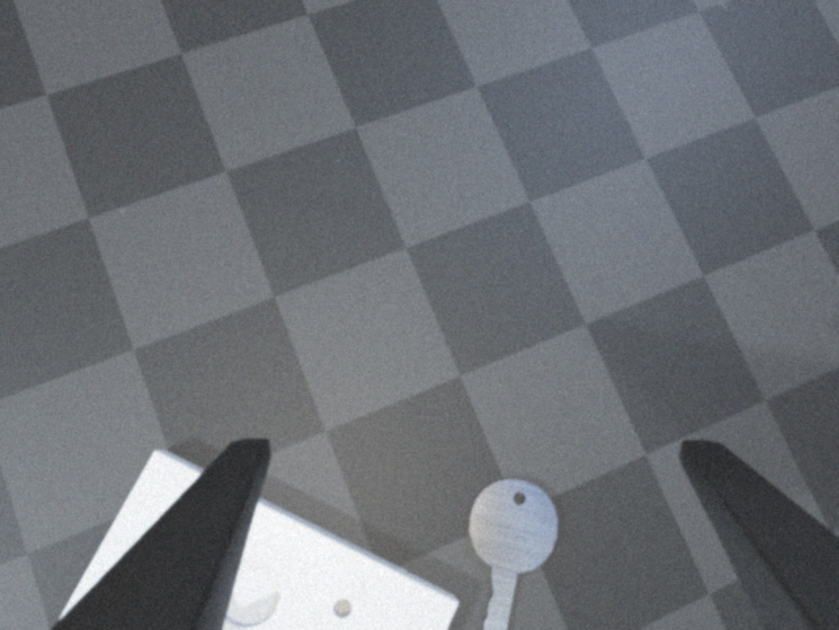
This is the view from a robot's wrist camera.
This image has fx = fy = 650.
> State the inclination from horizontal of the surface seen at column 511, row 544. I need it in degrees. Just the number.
0
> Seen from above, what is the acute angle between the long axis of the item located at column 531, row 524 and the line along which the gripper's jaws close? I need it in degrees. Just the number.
83
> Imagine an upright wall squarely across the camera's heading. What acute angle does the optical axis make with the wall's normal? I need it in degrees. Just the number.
78
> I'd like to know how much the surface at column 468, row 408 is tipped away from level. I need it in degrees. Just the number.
0
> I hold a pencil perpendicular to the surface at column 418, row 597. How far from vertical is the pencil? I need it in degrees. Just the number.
0
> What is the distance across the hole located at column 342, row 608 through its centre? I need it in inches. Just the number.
0.2
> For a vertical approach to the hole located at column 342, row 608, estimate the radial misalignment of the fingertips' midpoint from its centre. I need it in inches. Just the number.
2.0
